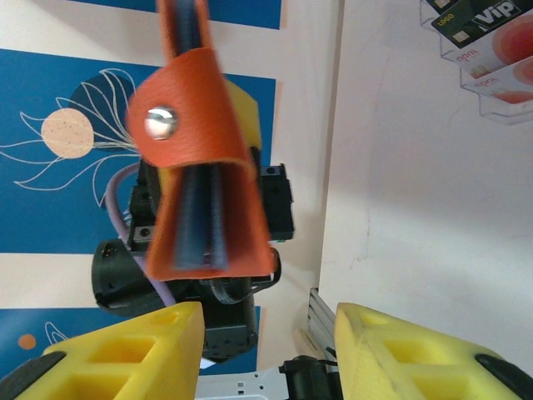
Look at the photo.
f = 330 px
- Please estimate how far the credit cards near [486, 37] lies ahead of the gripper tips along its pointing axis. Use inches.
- about 8.3 inches
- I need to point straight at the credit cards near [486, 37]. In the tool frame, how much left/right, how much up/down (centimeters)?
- right: 16.7 centimeters, up: 7.2 centimeters
